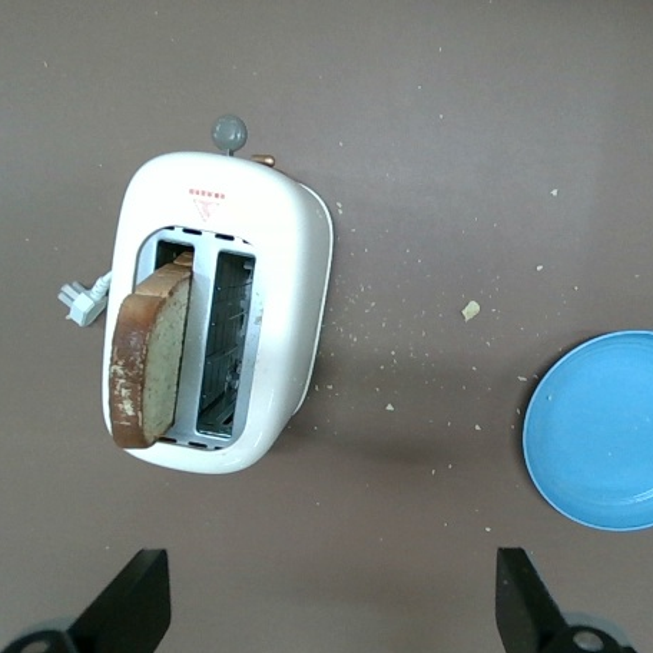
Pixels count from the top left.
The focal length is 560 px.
sideways alignment to the white toaster @ (255, 228)	Left: 64 millimetres.
horizontal and vertical end effector correction for the bread slice @ (146, 347)	Left: 114 millimetres, up: 51 millimetres.
the bread slice @ (146, 347) depth (from camera)	307 millimetres.
remaining gripper advance to the white toaster @ (255, 228)	207 millimetres.
Fingers up or down in cam image for the white toaster @ (255, 228)	Up.
